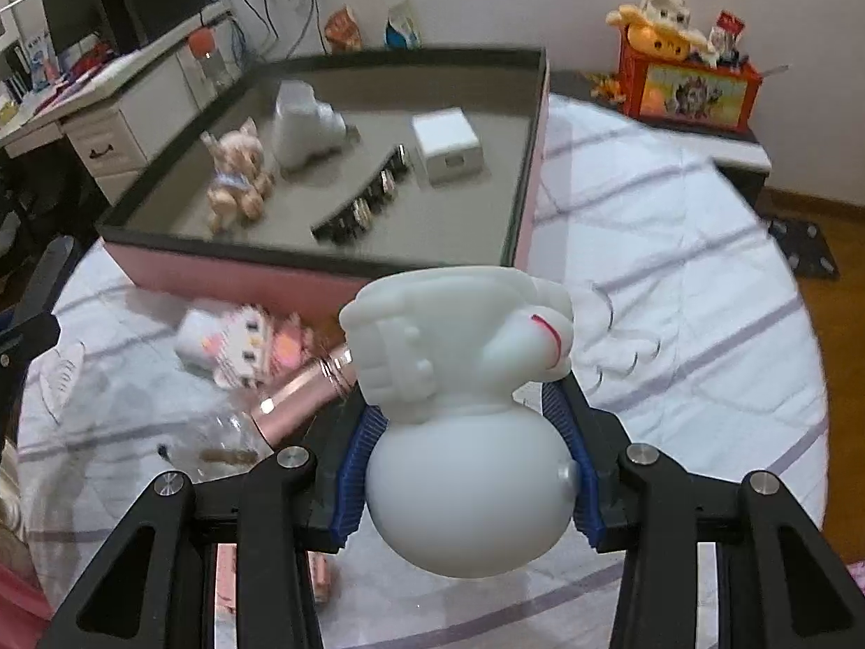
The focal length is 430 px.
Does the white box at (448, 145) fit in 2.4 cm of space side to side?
no
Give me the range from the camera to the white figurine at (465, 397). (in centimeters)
~8 cm
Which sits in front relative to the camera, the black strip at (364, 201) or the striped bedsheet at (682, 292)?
the striped bedsheet
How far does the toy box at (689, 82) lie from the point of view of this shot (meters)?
~0.81 m
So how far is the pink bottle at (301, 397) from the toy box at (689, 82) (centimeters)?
~99 cm
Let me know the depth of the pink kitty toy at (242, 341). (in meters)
~0.19 m
